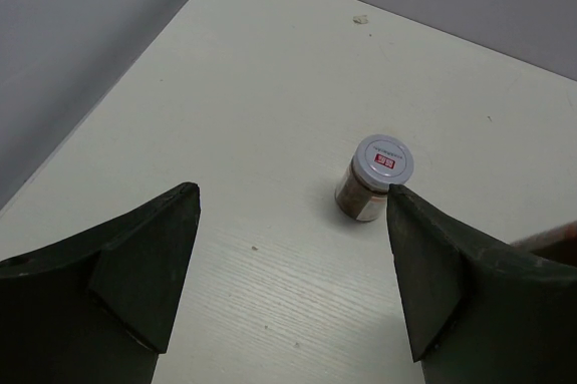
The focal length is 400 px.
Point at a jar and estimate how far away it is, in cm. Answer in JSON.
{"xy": [380, 163], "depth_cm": 39.8}
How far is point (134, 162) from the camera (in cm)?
45.7
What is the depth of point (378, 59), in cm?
62.8
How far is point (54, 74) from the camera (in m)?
0.460
